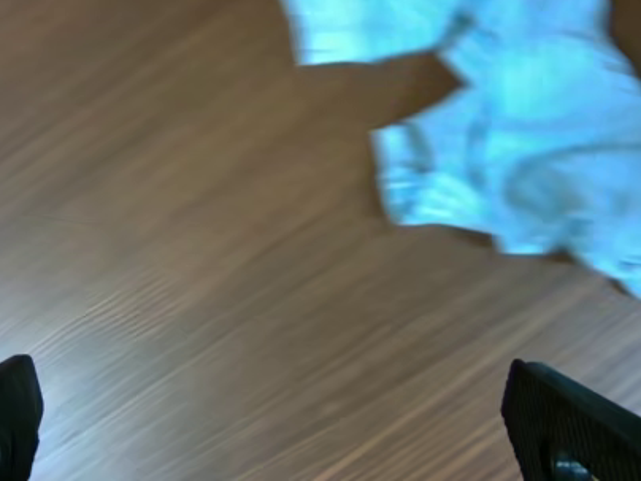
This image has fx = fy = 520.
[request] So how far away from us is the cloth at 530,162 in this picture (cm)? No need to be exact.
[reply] 27 cm
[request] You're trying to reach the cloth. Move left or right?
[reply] right
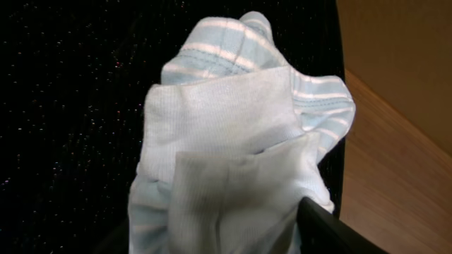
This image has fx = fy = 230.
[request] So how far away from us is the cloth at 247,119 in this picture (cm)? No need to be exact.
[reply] 10 cm
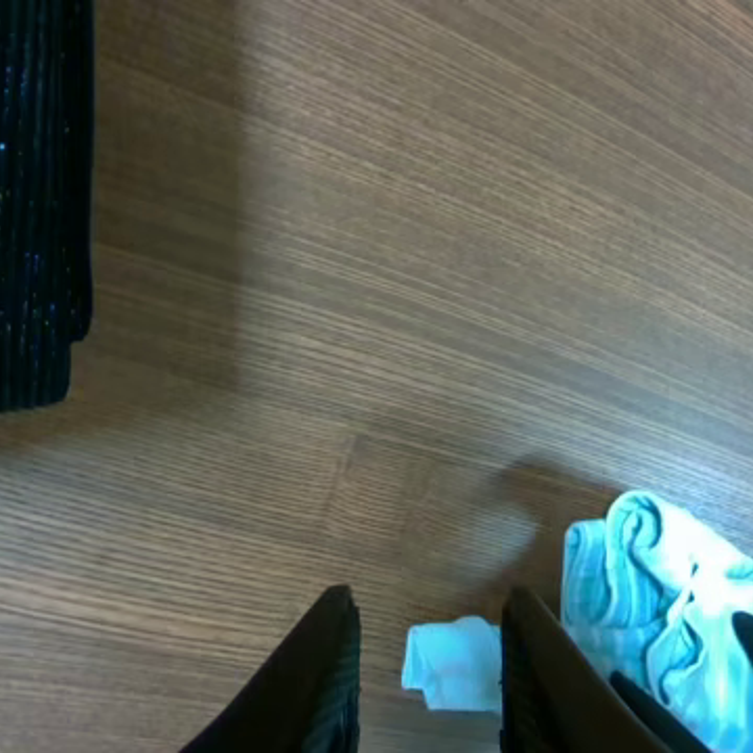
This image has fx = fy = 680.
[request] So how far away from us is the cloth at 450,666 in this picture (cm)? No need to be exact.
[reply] 28 cm
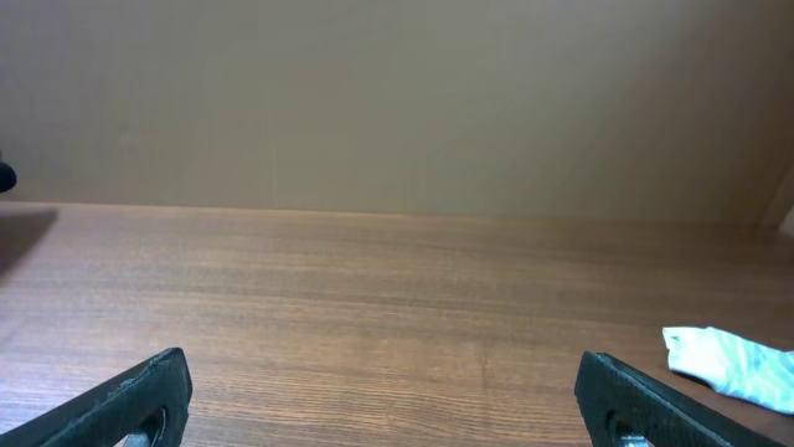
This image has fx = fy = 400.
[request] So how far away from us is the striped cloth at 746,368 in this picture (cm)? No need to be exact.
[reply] 33 cm
